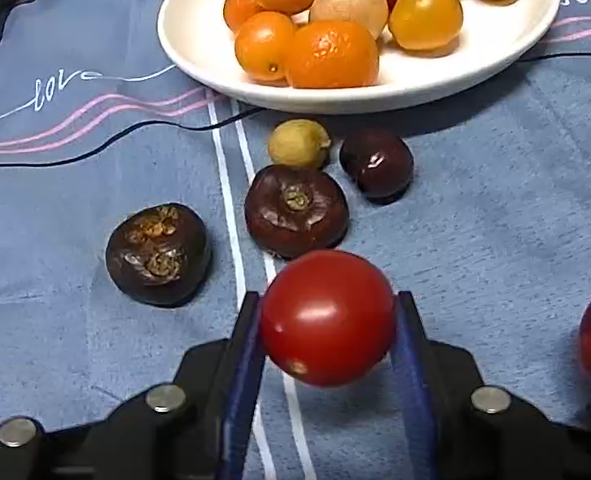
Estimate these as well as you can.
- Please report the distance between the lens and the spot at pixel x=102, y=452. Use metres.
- 0.070 m
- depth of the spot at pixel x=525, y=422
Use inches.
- 2.9 in
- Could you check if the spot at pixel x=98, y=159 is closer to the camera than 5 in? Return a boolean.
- false
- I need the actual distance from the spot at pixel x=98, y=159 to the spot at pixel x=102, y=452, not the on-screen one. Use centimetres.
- 22.2 cm
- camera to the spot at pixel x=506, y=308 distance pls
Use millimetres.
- 172 mm
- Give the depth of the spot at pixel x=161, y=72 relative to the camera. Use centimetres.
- 30.8 cm
